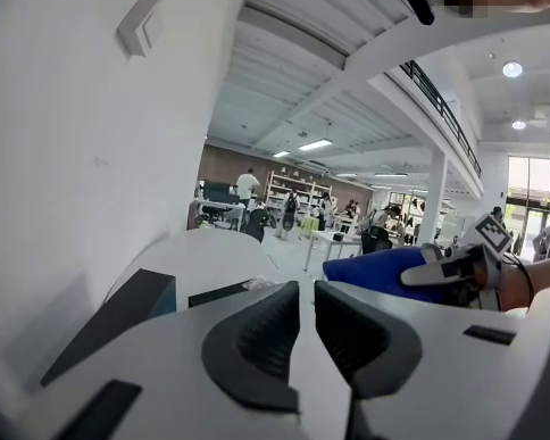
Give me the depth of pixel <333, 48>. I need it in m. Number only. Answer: 1.127
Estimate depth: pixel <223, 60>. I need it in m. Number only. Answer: 1.247
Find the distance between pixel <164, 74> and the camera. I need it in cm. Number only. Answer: 39.3
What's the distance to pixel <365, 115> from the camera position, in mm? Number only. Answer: 2195
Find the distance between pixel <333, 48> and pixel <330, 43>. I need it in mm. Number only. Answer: 67
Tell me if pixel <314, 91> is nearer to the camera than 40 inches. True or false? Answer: False.
